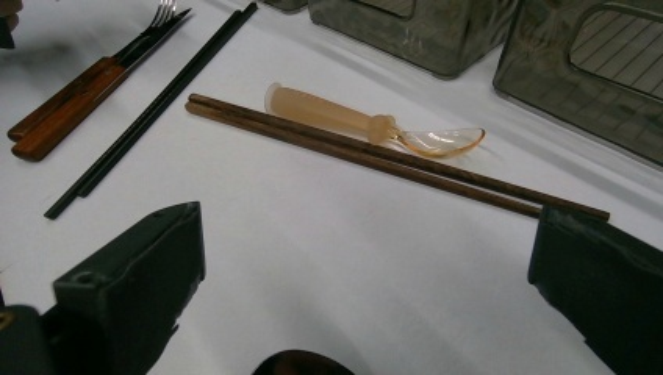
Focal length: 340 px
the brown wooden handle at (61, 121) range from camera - 22.7 cm
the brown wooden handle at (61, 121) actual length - 9.8 cm
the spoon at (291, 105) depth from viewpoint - 20.8 cm
